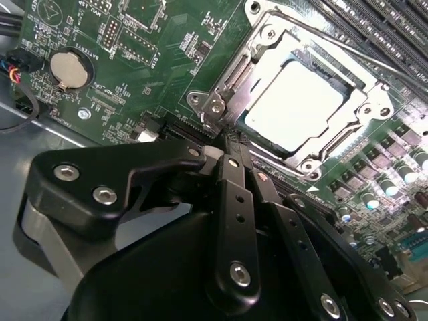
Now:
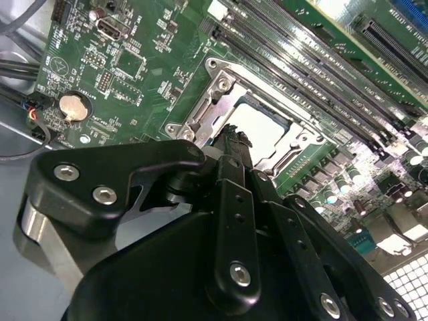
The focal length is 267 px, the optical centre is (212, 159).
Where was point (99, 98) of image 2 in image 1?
[103, 58]
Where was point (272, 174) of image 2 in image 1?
[319, 159]
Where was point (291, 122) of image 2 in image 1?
[353, 87]
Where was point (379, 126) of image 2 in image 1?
out of view
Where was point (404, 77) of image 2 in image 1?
out of view
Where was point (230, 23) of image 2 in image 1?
out of view
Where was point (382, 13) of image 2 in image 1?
out of view
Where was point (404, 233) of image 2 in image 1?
out of view
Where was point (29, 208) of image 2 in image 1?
on the gripper
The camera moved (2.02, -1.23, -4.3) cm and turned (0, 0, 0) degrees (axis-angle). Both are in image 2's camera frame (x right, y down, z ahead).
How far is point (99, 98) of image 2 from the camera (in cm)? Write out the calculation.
In image 1: (103, 58)
Lens distortion: small
Corrected for the turn = (103, 58) rotated by (0, 0, 0) degrees = (103, 58)
Disparity in y = 58 − 98 = -40 px
Pixels from centre = 58 − 159 = -101 px
Depth = (focal length × move down − pixels from centre × move ahead) / disparity = (267 × (-1.23) − (-101) × (-4.3)) / (-40) = (-328.41 − 434.3) / (-40) = -762.71 / (-40) = 19.1 cm
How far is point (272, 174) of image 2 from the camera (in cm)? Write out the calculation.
In image 1: (319, 159)
Lens distortion: small
Corrected for the turn = (319, 159) rotated by (0, 0, 0) degrees = (319, 159)
Disparity in x = 319 − 272 = 47 px
Pixels from centre = 319 − 212 = 107 px
Depth = (focal length × move right − pixels from centre × move ahead) / disparity = (267 × 2.02 − 107 × (-4.3)) / 47 = (539.34 − (-460.1)) / 47 = 999.44 / 47 = 21.3 cm
